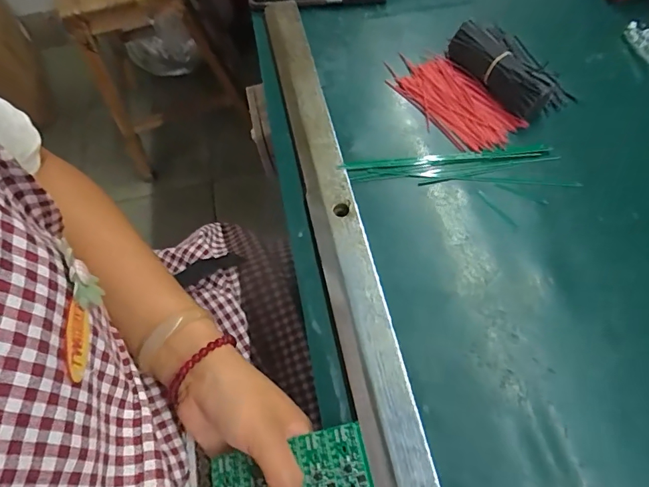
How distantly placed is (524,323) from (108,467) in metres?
0.29

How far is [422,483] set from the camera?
0.27 metres

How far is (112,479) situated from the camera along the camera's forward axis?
0.746ft

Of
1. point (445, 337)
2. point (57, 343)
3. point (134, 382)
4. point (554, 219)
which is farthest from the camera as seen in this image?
point (554, 219)

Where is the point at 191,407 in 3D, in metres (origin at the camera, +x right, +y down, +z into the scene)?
(-0.091, 0.112, 0.289)

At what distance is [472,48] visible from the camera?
0.42 metres

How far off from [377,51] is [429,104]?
9.7 centimetres

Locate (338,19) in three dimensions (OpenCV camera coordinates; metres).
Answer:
(0.016, -0.258, 0.488)

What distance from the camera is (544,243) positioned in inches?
13.79

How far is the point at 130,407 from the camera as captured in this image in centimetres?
25.5

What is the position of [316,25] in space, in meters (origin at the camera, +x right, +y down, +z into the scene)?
(-0.009, -0.247, 0.478)

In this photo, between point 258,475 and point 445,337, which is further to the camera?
point 445,337

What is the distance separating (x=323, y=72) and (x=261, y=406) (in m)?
0.34

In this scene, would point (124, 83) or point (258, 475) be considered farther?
point (124, 83)

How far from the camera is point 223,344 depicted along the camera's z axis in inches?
11.77

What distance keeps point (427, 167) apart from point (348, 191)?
8.1 cm

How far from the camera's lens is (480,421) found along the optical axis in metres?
0.29

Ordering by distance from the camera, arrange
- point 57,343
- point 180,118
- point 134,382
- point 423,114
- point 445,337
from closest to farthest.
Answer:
1. point 57,343
2. point 134,382
3. point 445,337
4. point 423,114
5. point 180,118

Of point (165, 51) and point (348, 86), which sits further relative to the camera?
point (165, 51)

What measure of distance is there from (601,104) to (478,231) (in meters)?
0.20

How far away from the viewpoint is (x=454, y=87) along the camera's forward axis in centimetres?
42.7

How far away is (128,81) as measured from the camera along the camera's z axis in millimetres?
1298

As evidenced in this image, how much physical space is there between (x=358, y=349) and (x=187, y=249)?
0.837ft
